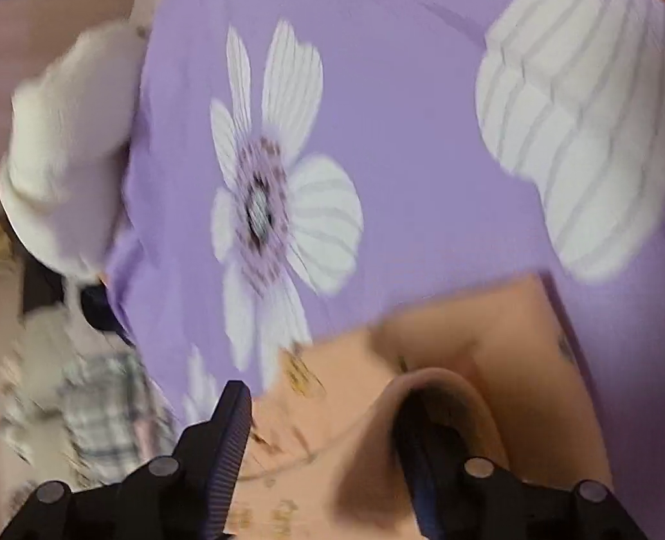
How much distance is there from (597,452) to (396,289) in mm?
99

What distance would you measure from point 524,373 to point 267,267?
7.60 inches

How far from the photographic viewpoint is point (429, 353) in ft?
0.426

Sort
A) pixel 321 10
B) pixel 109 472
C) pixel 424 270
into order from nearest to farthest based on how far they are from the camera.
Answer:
pixel 424 270, pixel 321 10, pixel 109 472

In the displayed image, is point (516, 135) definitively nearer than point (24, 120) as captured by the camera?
Yes

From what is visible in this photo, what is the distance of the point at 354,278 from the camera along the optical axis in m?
0.183

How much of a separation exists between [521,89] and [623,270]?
5.9cm

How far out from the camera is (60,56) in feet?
2.849

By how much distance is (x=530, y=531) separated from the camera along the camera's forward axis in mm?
63

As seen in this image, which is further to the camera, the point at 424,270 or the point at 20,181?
the point at 20,181

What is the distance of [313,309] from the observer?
8.51 inches

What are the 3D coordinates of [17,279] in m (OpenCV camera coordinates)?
(-1.445, 0.022, 1.390)

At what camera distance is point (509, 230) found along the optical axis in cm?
11.0

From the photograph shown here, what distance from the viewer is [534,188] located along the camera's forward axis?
10.1 centimetres

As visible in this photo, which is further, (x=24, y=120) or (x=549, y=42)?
(x=24, y=120)

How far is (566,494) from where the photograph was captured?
68 mm

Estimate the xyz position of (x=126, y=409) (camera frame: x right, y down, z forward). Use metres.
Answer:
(-0.552, 0.367, 0.907)

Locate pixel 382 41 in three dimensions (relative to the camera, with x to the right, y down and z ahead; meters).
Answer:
(0.022, -0.097, 0.146)

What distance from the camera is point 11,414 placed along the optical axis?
111.2 cm

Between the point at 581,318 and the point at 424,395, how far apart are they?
0.049 meters

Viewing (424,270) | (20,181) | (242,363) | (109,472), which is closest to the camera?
(424,270)

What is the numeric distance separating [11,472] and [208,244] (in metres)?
1.589

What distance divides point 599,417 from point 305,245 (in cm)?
17.1
